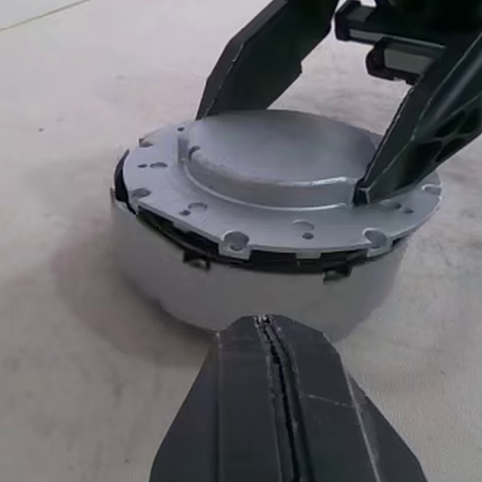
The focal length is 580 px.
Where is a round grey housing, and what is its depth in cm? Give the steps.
Location: (237, 218)
Edges: (113, 212), (413, 230)
Size in pixels = sqrt((413 - 113)^2 + (230 - 212)^2) = 301 px
True size ≈ 8.3 cm
Depth = focal length * true size / size in pixels = 580 * 8.3 / 301 = 16.0 cm
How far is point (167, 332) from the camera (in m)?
0.169
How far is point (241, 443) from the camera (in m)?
0.063
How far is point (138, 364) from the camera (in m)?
0.159
